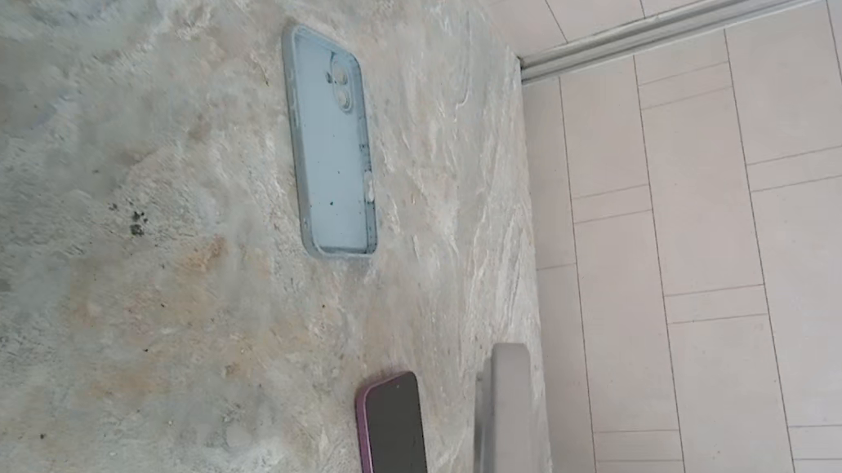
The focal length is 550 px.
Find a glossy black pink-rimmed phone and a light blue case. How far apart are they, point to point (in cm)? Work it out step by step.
Glossy black pink-rimmed phone: pixel (392, 444), depth: about 40.5 cm
Light blue case: pixel (327, 104), depth: about 39.9 cm
Difference across the image: about 23.8 cm
Depth difference = 40.5 - 39.9 = 0.6 cm
Straight-line distance = sqrt(difference across the image^2 + depth difference^2) = sqrt(23.8^2 + 0.6^2) = 23.8 cm
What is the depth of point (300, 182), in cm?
36.2
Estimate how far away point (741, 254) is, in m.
0.757
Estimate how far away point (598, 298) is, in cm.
82.8
